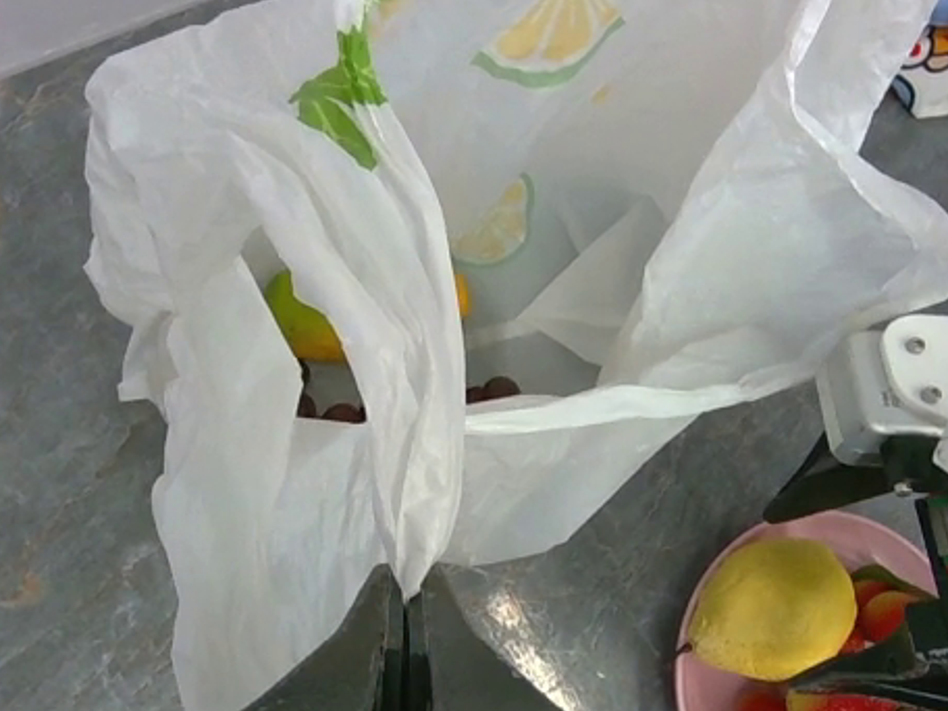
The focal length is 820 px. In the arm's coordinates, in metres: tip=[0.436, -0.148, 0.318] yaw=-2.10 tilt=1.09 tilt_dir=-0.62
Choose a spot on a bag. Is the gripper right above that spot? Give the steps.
Bag: pixel (364, 246)
Spot straight below the gripper: (408, 578)
Gap right in the picture ≈ -0.009 m
Gap up in the picture ≈ 0.062 m
Picture right, in the arm's axes = (cos(yaw), sin(yaw)) = (cos(-2.10), sin(-2.10)) = (-0.505, -0.863)
Picture up, in the arm's axes = (-sin(yaw), cos(yaw)) = (0.863, -0.505)
Move = gap right × picture right + gap up × picture up = -0.009 × (-0.505, -0.863) + 0.062 × (0.863, -0.505) = (0.058, -0.024) m
Goal = tip + move = (0.436, -0.148) + (0.058, -0.024) = (0.494, -0.172) m
Distance to move = √(0.058² + (-0.024)²) = 0.063 m
Lined up (within 0.02 m)? 0.063 ≥ 0.02, so no
